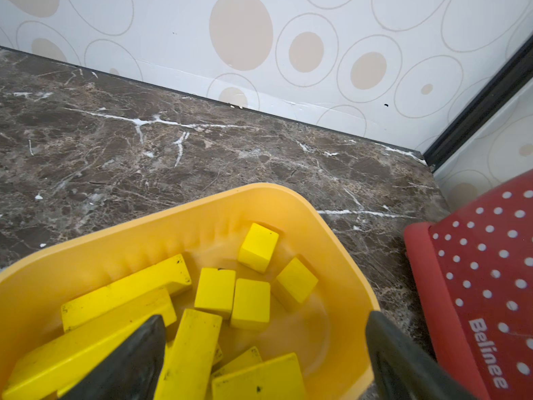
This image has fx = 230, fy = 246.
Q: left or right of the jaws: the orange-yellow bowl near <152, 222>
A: left
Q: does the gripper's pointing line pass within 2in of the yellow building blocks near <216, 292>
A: No
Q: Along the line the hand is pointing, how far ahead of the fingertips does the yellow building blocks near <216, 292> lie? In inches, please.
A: 2.8
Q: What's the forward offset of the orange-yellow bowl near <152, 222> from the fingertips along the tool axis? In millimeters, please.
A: 90
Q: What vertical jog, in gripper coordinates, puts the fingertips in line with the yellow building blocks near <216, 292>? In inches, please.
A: down 2.5
